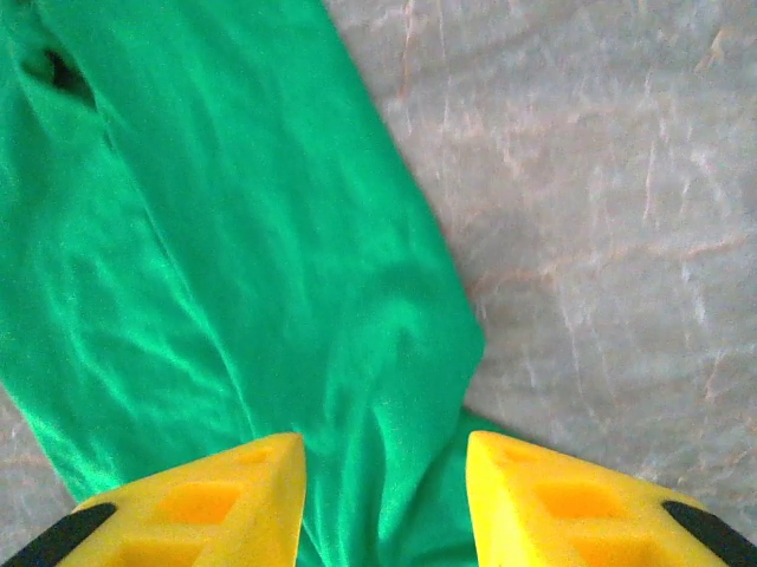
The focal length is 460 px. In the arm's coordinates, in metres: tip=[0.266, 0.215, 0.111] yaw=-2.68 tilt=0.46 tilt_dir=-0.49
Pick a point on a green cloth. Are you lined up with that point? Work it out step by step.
Green cloth: pixel (227, 271)
Where the gripper would land: (448, 350)
Error right in the picture ≈ -0.096 m
Error up in the picture ≈ 0.030 m
Picture right, in the arm's axes = (cos(yaw), sin(yaw)) = (cos(-2.68), sin(-2.68)) = (-0.895, -0.445)
Picture up, in the arm's axes = (-sin(yaw), cos(yaw)) = (0.445, -0.895)
Move = error right * picture right + error up * picture up = -0.096 * (-0.895, -0.445) + 0.030 * (0.445, -0.895) = (0.099, 0.016) m
Target = tip + move = (0.266, 0.215) + (0.099, 0.016) = (0.365, 0.231) m
Length of the move = sqrt(0.099^2 + 0.016^2) = 0.100 m
Lined up (within 0.02 m)? 0.100 >= 0.02, so no
